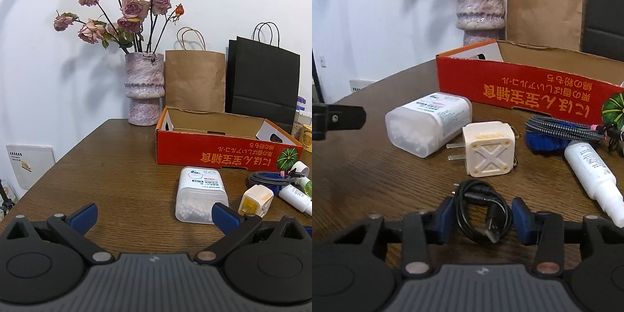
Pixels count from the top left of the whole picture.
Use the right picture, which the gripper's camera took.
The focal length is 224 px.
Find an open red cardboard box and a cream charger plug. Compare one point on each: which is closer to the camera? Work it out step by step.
Open red cardboard box: pixel (542, 89), depth ≈ 27.7 cm
Cream charger plug: pixel (487, 149), depth ≈ 18.7 cm
Compare the depths: 18.7 < 27.7
Answer: cream charger plug
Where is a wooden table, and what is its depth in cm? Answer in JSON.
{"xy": [347, 188], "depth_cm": 18.7}
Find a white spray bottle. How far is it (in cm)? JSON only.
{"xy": [594, 170], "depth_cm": 17.0}
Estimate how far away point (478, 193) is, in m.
0.15
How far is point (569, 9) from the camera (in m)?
0.43
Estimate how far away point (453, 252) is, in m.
0.14
